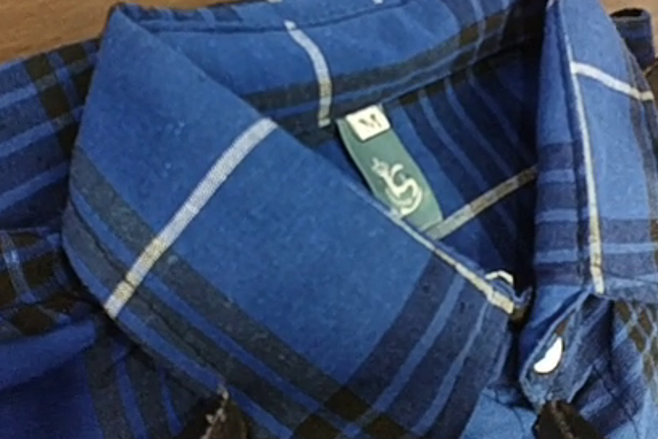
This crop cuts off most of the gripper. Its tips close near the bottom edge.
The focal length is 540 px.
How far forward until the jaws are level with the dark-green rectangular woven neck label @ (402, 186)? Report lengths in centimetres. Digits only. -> 6.2
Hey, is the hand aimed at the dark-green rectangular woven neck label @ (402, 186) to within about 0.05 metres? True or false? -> True.
